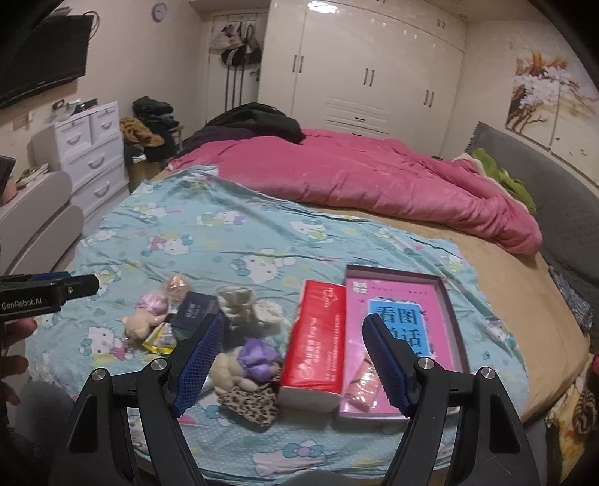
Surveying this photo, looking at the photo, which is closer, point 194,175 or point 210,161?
point 194,175

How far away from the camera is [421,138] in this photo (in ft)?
7.65

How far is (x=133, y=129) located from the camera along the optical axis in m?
1.15

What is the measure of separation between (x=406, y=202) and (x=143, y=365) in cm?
79.9

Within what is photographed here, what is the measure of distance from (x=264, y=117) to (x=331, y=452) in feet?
4.22

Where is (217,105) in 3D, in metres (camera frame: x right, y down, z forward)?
(-1.108, -2.151, 2.667)

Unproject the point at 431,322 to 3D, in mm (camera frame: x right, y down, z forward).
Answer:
(268, 129, 382)

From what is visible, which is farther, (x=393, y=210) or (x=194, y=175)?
(x=393, y=210)

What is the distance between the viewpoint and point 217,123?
3.614ft

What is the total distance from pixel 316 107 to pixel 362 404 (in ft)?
8.90

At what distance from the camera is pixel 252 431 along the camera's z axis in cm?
23.8

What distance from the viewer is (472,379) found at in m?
0.06

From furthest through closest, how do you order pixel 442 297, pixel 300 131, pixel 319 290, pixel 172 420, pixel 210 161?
pixel 300 131
pixel 210 161
pixel 442 297
pixel 319 290
pixel 172 420

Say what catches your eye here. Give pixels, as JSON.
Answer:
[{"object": "bed", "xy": [505, 299]}]

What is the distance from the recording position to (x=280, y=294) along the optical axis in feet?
1.40

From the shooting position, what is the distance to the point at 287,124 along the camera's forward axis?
3.406ft

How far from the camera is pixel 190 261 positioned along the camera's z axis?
0.44m

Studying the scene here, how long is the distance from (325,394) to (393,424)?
140mm
